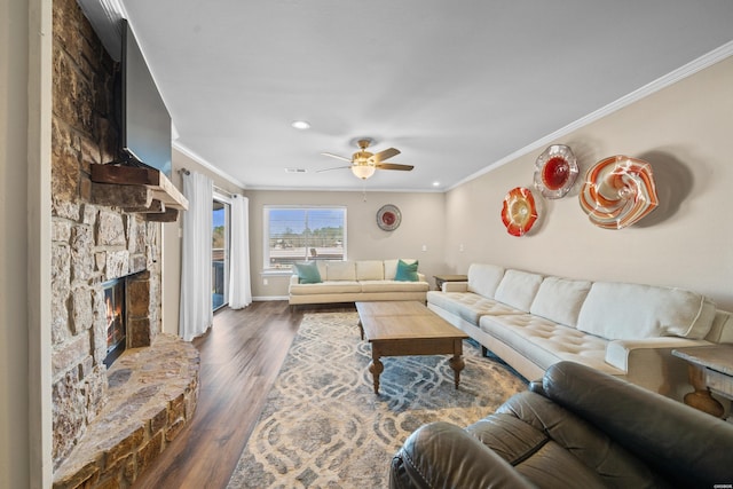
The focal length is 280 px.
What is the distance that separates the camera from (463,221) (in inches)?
211

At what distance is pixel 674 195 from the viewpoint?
6.74 feet

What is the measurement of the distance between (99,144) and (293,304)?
3.84 meters

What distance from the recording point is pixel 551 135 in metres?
3.06

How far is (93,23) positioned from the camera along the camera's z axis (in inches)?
57.5

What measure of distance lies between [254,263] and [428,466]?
5.72 metres

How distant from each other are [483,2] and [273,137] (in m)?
2.34

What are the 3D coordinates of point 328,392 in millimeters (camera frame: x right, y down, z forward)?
(-311, 1199, 2287)

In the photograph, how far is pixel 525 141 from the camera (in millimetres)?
3266

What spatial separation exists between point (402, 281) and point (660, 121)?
3.96m

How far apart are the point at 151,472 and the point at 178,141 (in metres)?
3.11

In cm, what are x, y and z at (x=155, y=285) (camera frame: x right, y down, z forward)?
(-184, 36, 246)

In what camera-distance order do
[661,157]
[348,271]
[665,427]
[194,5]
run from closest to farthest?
[665,427] < [194,5] < [661,157] < [348,271]

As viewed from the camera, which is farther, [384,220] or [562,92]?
[384,220]

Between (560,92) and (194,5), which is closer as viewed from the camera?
(194,5)

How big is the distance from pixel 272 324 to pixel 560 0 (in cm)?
436

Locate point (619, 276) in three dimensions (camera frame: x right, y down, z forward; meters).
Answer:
(2.20, 0.28, 2.45)

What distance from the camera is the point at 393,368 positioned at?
2723 mm

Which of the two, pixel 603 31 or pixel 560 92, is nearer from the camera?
pixel 603 31

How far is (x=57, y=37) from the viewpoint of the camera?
3.90 feet

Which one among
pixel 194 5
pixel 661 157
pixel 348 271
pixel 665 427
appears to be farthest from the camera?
pixel 348 271

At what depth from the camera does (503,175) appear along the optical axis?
4.04 meters

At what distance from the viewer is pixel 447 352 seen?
2.29m
